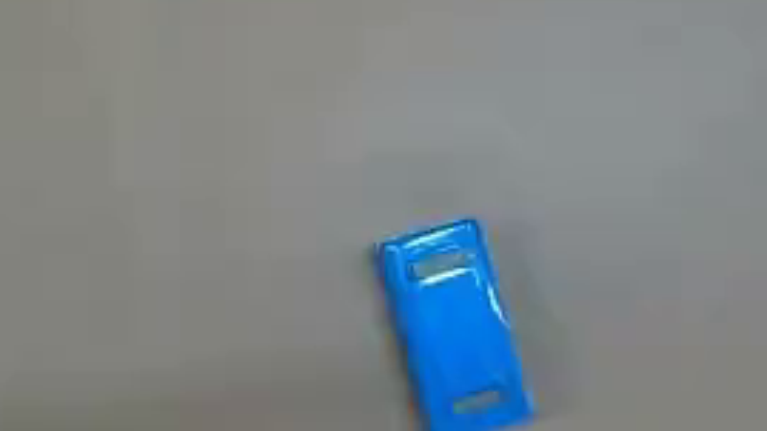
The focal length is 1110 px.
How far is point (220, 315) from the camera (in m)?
0.591
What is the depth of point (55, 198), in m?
0.587
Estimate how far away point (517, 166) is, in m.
0.587
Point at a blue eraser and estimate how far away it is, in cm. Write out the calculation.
Pixel: (451, 329)
Edges: (399, 347), (509, 317)
Size in the image = sqrt((509 - 399)^2 + (347 - 317)^2) = 114 px
True size: about 5.8 cm
Distance from the camera = focal length * true size / size in the image = 1110 * 5.8 / 114 = 56.5 cm
